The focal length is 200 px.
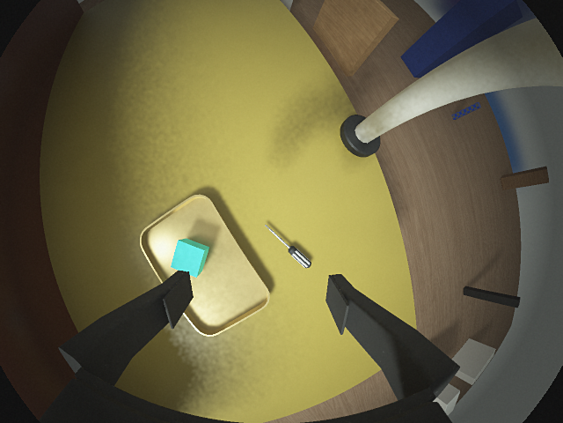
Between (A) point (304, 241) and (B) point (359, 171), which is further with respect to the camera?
(B) point (359, 171)

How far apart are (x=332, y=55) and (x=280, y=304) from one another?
1.562m

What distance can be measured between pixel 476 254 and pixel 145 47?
2699 millimetres

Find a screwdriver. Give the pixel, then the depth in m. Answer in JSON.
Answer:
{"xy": [294, 251], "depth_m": 0.319}

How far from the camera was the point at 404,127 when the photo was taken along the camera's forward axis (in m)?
1.181

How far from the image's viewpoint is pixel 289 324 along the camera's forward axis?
0.324 metres

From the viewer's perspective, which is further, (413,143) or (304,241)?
(413,143)

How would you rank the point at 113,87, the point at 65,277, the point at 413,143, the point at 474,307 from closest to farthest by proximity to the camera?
the point at 65,277, the point at 113,87, the point at 413,143, the point at 474,307

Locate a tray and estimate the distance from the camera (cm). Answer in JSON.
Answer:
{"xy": [222, 270], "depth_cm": 30.7}

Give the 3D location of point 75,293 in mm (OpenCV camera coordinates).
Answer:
(-450, 178, 239)

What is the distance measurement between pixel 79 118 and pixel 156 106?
0.775ft

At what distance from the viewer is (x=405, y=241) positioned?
1111 millimetres

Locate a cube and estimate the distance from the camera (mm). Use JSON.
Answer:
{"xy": [189, 256], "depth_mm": 259}

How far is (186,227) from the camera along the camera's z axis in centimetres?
30.0

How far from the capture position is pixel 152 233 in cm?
28.8

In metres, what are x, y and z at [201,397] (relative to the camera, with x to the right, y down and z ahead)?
(-0.174, 0.407, 0.275)

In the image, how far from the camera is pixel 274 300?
32.2cm

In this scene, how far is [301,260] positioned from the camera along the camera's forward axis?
0.321 m

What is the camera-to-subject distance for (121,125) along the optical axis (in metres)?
0.286

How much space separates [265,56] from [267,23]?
0.501 ft
